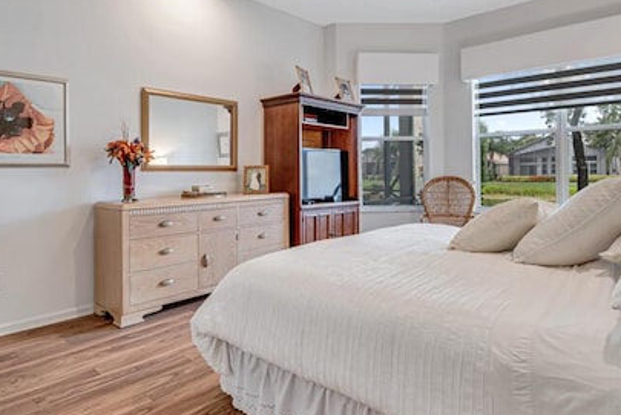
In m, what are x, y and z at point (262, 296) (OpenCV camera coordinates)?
(-0.19, 0.35, 1.72)

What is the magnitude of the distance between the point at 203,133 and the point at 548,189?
3578 millimetres

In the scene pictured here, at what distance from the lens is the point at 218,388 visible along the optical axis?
7.23 ft

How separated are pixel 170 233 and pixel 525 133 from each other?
3.78m

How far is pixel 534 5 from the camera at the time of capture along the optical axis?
4299 mm

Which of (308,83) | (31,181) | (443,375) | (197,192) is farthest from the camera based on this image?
(308,83)

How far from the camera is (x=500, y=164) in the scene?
190 inches

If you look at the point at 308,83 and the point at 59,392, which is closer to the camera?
the point at 59,392

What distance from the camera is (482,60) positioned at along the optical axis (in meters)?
4.59

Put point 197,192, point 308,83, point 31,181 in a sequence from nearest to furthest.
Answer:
point 31,181 < point 197,192 < point 308,83

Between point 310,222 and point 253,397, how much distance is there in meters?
2.48

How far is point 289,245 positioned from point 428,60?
2.71 m

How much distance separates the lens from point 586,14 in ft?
13.2

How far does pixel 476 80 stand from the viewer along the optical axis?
15.8 ft

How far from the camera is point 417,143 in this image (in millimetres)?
5163

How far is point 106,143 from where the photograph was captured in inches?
129

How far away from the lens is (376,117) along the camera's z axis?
517cm

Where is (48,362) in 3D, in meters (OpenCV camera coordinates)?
(-1.49, 0.87, 2.48)

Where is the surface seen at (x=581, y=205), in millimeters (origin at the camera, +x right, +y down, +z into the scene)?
(1088, -13, 1743)

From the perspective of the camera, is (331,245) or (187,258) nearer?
(331,245)

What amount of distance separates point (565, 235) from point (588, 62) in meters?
3.25

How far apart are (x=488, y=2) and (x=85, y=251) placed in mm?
4470

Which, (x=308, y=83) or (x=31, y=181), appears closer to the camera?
(x=31, y=181)
